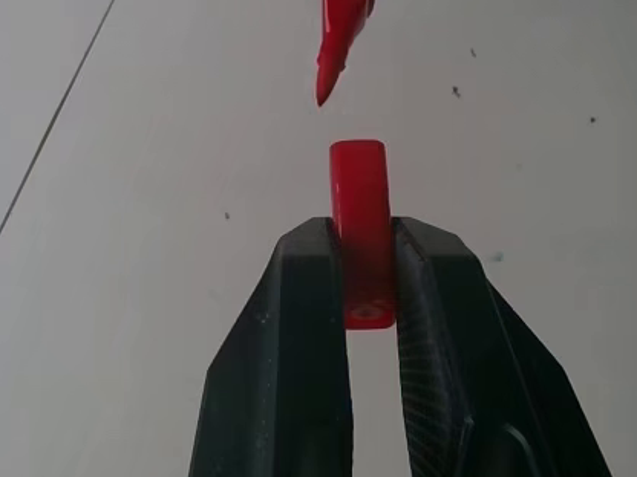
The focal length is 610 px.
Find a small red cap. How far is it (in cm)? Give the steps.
Pixel: (360, 191)
Edges: (355, 141), (371, 327)
Apparent size = √((371 − 355)² + (327 − 141)²) = 187 px
Physical size ≈ 3.2 cm
Depth = focal length × physical size / apparent size = 610 × 3.2 / 187 = 10.4 cm
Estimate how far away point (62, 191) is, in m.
0.236
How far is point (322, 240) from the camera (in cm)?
8.5
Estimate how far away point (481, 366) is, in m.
0.064
